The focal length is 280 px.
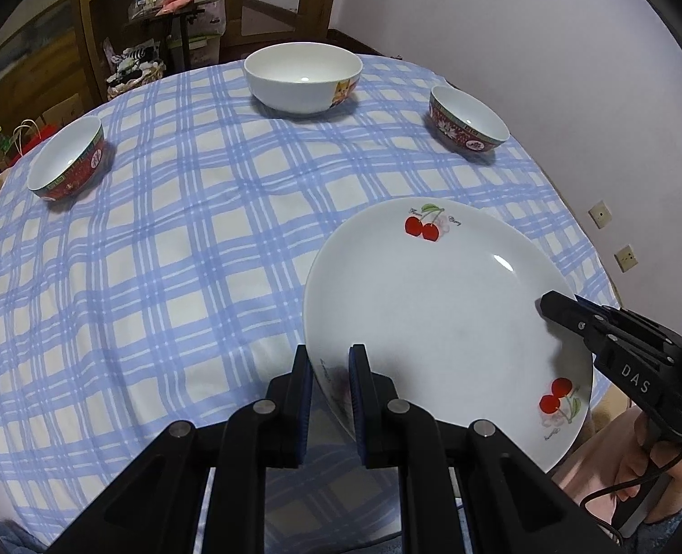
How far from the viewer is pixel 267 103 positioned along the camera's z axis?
0.795 feet

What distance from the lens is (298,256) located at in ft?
0.636

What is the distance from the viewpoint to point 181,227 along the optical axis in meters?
0.186

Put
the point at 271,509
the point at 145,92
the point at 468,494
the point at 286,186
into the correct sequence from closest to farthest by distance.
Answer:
the point at 468,494, the point at 271,509, the point at 286,186, the point at 145,92

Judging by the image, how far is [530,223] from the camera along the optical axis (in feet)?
0.861

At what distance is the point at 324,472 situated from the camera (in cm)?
14.1

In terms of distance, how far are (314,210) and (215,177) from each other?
9.2 cm

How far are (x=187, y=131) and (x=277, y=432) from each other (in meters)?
0.292

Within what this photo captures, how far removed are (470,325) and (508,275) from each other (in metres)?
0.054

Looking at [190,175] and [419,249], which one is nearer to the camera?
[419,249]

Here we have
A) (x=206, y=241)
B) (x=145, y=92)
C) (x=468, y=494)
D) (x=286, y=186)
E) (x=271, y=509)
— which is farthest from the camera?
(x=145, y=92)

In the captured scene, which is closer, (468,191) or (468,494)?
(468,494)

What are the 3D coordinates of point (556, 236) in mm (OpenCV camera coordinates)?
(273, -52, 272)

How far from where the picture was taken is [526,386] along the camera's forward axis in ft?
0.458

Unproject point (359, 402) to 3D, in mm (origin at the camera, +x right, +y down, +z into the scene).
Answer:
(6, 38, 78)

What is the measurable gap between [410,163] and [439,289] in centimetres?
14.6

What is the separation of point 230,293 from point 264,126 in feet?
0.565

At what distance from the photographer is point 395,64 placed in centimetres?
38.9

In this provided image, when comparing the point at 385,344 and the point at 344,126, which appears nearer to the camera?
the point at 385,344

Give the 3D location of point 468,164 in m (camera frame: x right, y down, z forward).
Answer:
(0.145, -0.128, 0.276)

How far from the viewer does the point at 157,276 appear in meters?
0.170

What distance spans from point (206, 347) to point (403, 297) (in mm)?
127

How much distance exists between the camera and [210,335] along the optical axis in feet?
0.534
